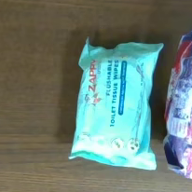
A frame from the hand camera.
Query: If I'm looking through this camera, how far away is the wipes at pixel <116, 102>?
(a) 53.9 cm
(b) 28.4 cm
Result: b
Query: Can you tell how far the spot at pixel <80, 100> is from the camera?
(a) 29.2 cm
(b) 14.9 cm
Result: a
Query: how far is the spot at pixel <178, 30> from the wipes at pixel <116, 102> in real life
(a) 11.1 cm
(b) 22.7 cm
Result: a
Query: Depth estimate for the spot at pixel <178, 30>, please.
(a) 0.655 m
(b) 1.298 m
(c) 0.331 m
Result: c
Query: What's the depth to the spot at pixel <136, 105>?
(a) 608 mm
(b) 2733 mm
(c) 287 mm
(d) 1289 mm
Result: c
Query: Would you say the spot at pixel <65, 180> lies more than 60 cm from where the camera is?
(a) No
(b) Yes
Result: a
